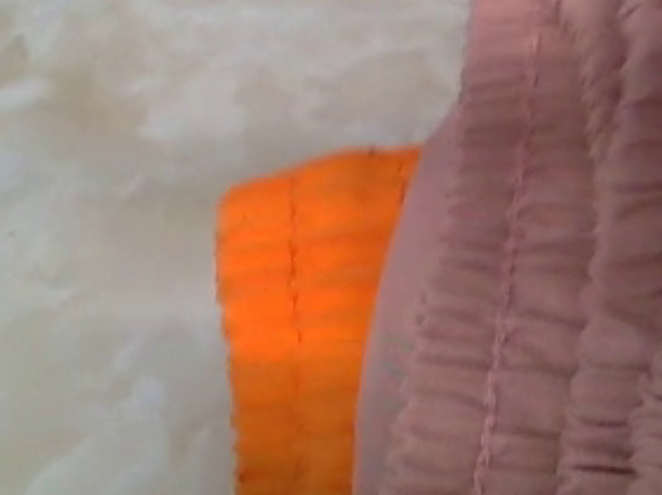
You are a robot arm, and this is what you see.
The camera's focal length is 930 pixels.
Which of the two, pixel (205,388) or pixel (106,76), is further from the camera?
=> Pixel (106,76).
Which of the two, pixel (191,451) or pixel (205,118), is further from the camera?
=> Pixel (205,118).
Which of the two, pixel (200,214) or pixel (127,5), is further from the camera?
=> Pixel (127,5).
